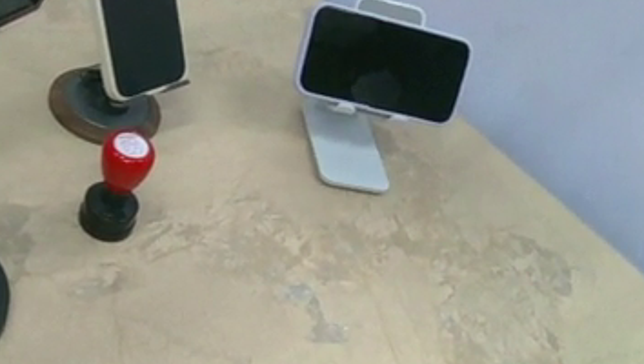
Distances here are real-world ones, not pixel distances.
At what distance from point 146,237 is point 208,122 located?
0.159 meters

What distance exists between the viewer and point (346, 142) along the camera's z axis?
0.730 meters

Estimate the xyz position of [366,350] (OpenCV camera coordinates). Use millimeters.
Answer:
(31, 121, 566)

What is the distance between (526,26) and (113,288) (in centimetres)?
53.5

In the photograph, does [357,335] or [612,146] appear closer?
[357,335]

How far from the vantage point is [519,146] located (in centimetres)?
89.3

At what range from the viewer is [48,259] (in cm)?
50.3

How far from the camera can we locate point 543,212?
79.3cm

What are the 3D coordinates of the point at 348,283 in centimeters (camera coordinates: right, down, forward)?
(1.9, 7.8, 61.0)

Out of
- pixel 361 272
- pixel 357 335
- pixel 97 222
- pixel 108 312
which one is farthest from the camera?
pixel 361 272

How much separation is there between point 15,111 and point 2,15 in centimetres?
29.9

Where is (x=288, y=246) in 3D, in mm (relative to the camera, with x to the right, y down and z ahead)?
(-27, 50, 612)

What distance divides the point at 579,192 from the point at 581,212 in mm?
22

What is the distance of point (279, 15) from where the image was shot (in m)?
0.865

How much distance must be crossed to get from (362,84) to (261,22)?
0.662ft

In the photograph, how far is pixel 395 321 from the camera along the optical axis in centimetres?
60.1

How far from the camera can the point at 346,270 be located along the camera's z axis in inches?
24.42

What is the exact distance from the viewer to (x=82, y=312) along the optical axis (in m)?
0.485

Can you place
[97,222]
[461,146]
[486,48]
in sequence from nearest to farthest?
[97,222], [461,146], [486,48]

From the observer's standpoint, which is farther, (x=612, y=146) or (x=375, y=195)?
(x=612, y=146)

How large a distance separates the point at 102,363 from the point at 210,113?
28.8 cm

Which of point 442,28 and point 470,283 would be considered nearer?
point 470,283

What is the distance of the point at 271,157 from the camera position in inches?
26.88
